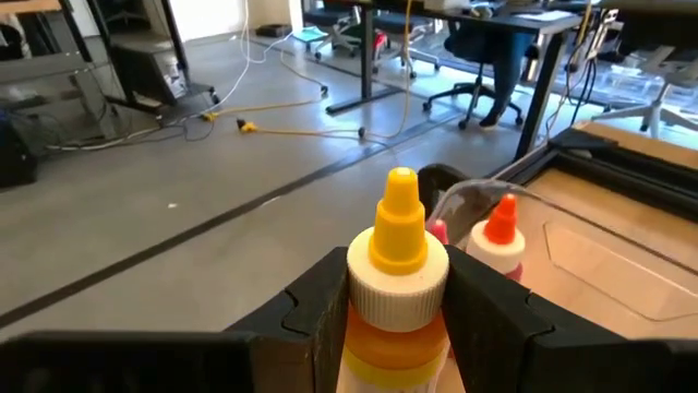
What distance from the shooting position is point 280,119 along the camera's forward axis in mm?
2534

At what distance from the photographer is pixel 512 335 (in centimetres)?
6.1

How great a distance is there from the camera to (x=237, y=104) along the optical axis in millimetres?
2779

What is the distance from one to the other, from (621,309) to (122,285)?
1520 mm

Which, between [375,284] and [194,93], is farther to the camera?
[194,93]

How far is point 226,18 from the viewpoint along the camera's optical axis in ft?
13.814

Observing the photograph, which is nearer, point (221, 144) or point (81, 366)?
point (81, 366)

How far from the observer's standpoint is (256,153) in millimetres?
2131

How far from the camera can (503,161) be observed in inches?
80.27

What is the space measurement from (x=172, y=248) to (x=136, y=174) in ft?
2.459

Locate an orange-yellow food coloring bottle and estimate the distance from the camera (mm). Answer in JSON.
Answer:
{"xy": [397, 286], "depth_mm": 87}

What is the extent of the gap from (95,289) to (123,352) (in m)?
1.597

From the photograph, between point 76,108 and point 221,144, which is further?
point 76,108

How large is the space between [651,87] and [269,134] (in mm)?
2700

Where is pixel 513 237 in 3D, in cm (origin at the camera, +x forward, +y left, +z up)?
(17.8, -8.1, -1.9)

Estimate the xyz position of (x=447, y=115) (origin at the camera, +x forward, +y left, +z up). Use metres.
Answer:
(2.563, -0.691, 0.615)

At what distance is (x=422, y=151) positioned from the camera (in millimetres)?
2141

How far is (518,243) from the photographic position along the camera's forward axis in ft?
0.583
